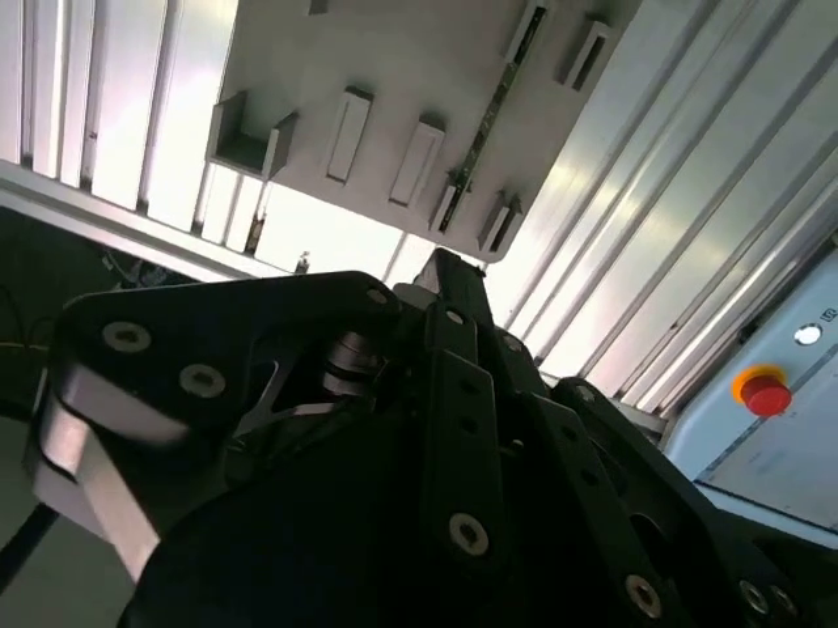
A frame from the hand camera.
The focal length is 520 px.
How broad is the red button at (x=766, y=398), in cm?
3.0 centimeters
